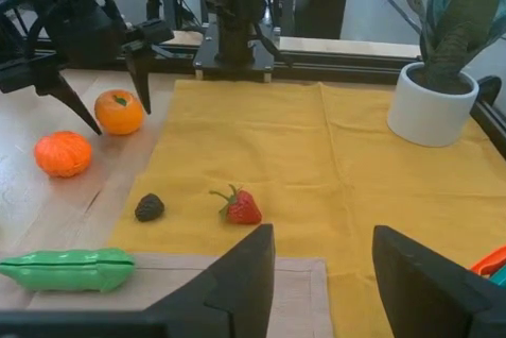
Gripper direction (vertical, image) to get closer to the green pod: down.
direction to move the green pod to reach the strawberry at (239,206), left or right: right
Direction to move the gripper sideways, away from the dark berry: right.
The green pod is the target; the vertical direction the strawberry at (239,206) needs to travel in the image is down.
